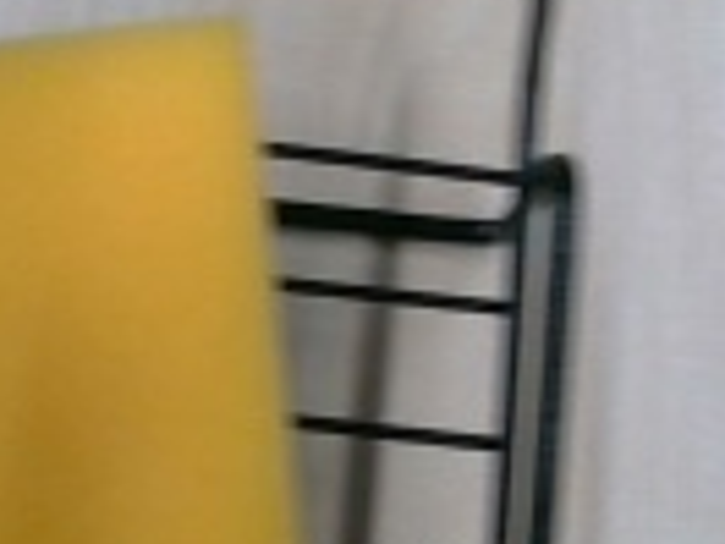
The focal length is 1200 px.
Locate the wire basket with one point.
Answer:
[541,337]

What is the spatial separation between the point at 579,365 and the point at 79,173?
0.311 feet

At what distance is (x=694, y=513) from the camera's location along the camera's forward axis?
0.19 m

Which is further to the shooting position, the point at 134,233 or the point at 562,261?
the point at 562,261

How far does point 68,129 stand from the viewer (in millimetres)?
124

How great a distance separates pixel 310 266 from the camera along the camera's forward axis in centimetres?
18.9

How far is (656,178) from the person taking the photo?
196 millimetres

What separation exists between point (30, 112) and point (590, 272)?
0.10m

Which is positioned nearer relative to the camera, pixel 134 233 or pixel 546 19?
pixel 134 233

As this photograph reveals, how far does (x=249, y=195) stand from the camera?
4.89 inches

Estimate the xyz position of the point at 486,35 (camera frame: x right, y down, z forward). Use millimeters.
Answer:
(19, -38, 199)

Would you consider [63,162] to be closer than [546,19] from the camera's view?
Yes

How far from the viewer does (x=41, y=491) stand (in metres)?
0.12

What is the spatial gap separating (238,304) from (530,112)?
0.189 ft

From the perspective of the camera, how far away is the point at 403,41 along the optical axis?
0.20m

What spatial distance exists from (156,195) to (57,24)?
8.3 cm

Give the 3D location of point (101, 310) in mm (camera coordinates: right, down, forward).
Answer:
(-27, 4, 121)

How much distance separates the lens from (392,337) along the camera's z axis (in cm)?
18.8
